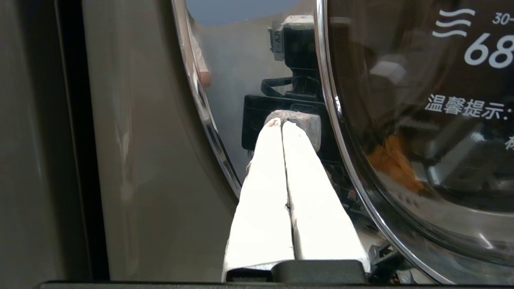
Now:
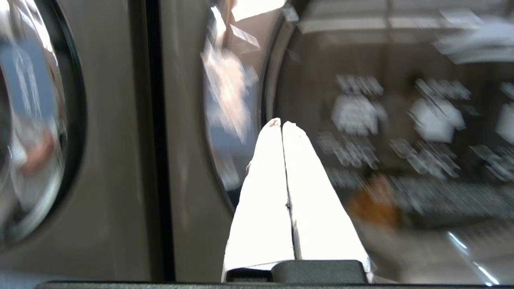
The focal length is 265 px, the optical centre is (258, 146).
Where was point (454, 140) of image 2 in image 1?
out of view
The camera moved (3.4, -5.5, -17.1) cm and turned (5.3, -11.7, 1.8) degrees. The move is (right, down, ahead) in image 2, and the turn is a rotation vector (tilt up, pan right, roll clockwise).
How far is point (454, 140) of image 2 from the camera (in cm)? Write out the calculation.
In image 1: out of view, so can't triangulate
Depth by eye ≈ 20.8 cm
